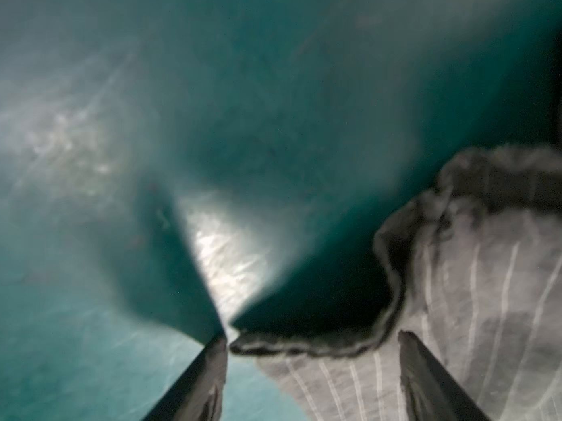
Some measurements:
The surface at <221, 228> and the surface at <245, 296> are 3cm apart.
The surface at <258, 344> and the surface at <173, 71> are 9cm apart.
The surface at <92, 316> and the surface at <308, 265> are 6cm apart.
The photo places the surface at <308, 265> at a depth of 9cm.
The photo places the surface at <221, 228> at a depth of 8cm.
